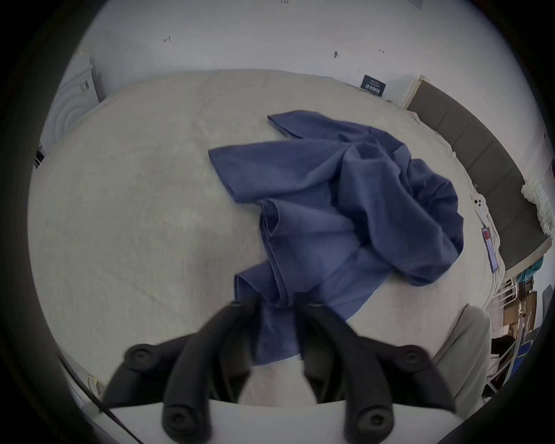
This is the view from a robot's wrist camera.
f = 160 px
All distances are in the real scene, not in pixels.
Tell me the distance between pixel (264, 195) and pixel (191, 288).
roughly 11.5 centimeters

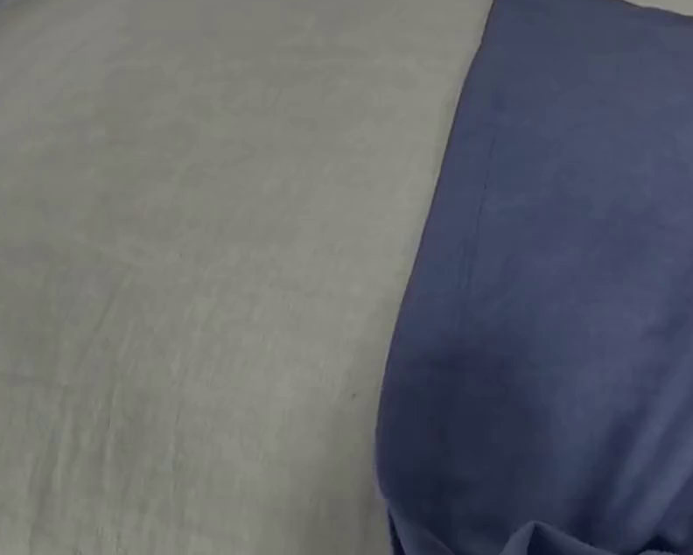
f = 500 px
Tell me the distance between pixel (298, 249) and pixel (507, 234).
roughly 8.3 centimeters

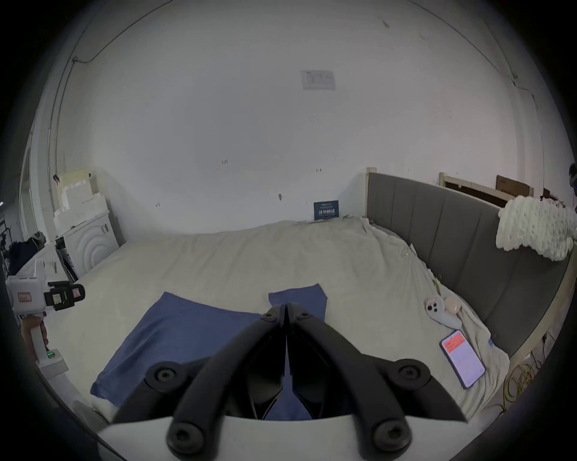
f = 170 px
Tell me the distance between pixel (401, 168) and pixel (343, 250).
roughly 92.5 centimeters

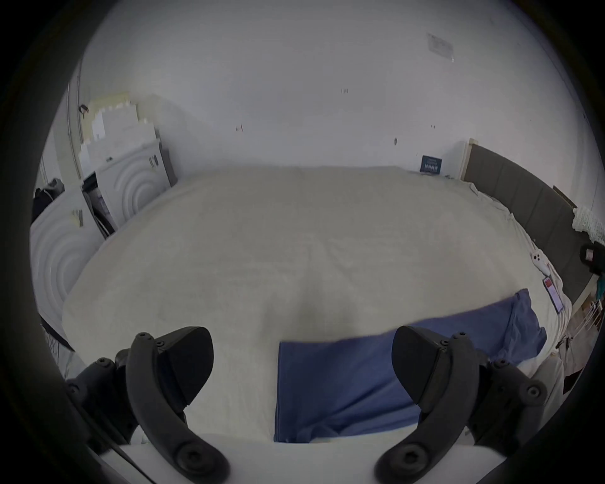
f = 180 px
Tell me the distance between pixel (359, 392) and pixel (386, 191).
roughly 71.3 centimeters

